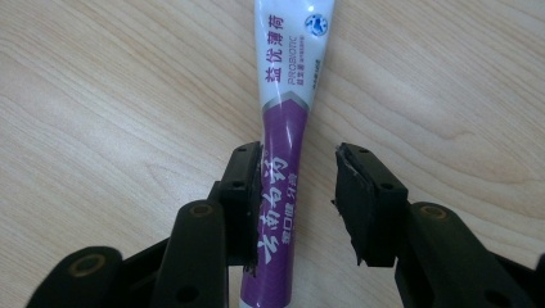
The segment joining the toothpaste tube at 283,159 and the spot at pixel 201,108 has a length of six centimetres.
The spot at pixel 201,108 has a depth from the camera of seventeen centimetres.
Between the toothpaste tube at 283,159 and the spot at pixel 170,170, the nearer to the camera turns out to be the toothpaste tube at 283,159.
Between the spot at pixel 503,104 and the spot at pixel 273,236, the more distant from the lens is the spot at pixel 503,104.
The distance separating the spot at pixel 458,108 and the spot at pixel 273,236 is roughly fourteen centimetres.
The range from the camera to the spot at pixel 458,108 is seventeen centimetres.
